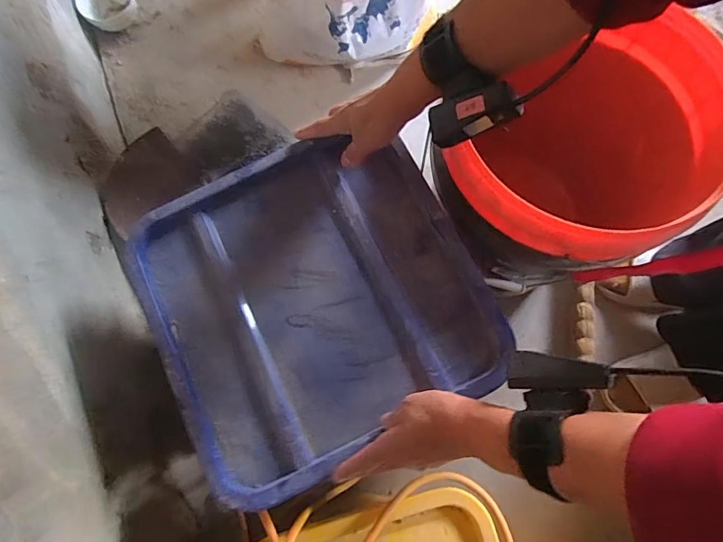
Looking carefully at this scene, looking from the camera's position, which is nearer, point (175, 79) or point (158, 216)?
point (158, 216)

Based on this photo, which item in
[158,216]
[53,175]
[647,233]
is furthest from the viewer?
[53,175]

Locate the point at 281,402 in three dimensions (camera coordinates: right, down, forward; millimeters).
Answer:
(-82, 135, 451)

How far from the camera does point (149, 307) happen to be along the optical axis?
1.557ft

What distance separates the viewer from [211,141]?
2.986ft

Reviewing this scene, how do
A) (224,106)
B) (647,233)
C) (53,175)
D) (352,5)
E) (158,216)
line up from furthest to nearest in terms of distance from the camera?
1. (224,106)
2. (352,5)
3. (53,175)
4. (158,216)
5. (647,233)

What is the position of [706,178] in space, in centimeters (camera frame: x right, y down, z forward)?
(39.6, -10.6, 50.4)

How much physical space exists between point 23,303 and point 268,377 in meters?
0.267

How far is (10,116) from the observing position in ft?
1.844

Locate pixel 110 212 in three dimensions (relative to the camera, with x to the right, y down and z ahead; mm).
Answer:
(-402, -94, 703)

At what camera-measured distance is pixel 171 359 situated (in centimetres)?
45.0

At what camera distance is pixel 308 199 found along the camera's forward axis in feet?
1.641

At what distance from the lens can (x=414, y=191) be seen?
0.509m

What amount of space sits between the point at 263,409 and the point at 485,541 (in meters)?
0.256

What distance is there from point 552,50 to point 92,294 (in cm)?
59.9

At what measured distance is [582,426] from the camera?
0.285 metres

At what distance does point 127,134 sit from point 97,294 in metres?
0.498

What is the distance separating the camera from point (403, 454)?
0.378 m

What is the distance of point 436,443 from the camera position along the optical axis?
14.31 inches

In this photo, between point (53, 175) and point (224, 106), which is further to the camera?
point (224, 106)

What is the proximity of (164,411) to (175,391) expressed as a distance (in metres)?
0.244

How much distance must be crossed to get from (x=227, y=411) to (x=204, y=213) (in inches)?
8.60

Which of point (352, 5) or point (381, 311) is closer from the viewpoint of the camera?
point (381, 311)
